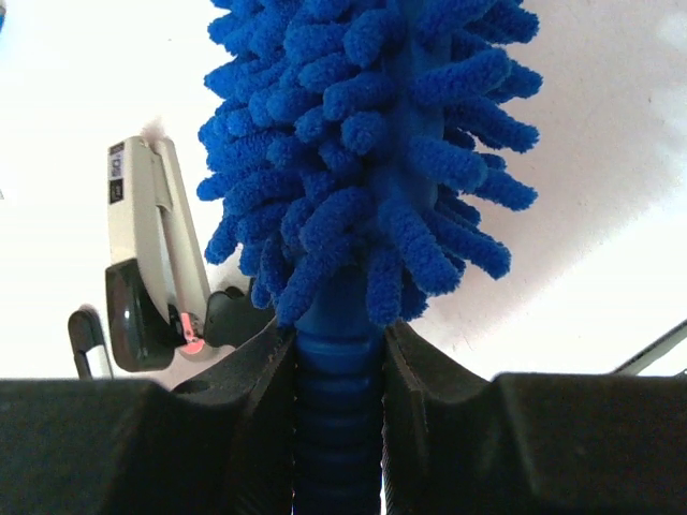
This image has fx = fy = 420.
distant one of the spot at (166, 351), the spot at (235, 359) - The spot at (166, 351).
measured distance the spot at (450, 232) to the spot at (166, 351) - 210 mm.
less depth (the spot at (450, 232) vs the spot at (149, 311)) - The spot at (450, 232).
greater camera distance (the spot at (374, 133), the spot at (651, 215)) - The spot at (651, 215).
